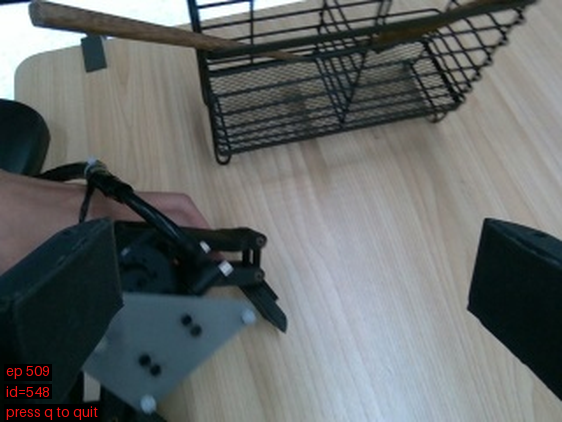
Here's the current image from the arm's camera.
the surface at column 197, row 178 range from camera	0.313 meters
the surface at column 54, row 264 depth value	0.065 meters
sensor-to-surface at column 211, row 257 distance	0.221 meters
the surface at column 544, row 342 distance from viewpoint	0.076 meters
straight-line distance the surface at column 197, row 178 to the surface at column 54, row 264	0.253 meters
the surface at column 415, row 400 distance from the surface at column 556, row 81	0.320 meters
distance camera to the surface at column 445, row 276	0.290 meters
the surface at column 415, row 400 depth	0.255 meters
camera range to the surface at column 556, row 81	0.371 meters
